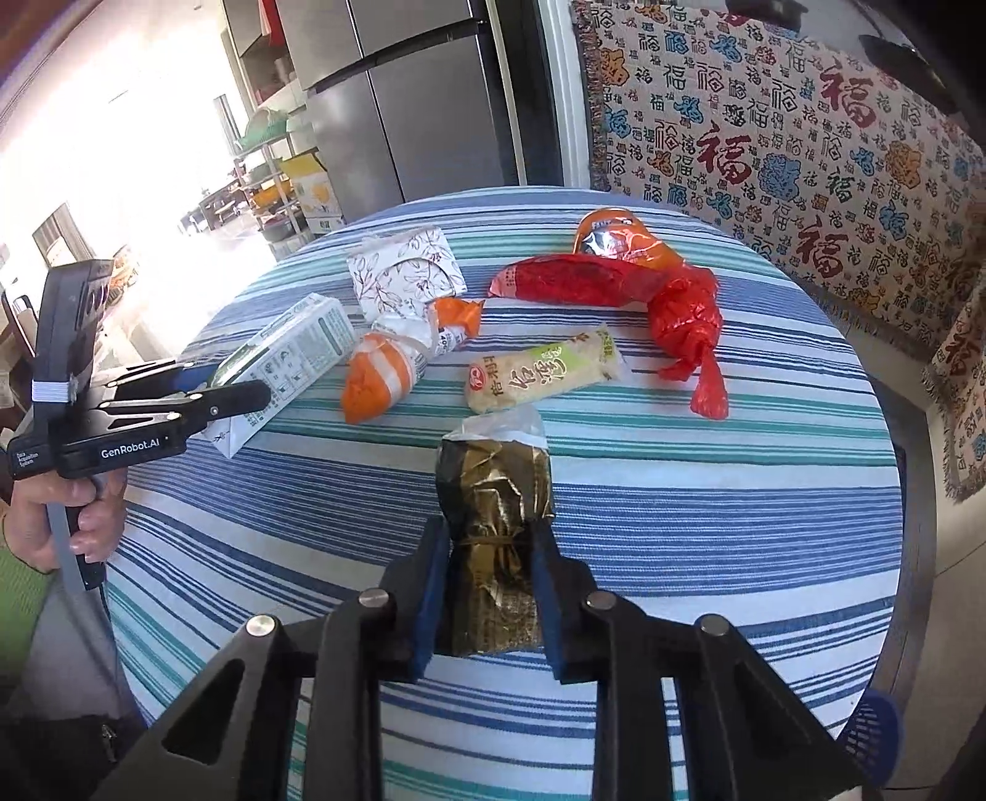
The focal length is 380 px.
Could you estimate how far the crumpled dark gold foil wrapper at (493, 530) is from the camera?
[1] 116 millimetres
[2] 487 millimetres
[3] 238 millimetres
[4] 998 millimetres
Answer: 1
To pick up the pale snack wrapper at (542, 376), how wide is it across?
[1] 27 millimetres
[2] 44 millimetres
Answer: 1
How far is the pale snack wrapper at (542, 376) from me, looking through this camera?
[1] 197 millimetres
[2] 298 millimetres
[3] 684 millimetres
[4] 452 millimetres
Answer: 1
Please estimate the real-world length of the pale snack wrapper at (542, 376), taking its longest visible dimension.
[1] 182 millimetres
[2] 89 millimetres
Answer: 2
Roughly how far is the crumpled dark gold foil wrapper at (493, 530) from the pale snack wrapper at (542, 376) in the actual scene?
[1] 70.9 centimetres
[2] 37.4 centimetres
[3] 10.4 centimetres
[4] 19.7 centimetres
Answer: 3
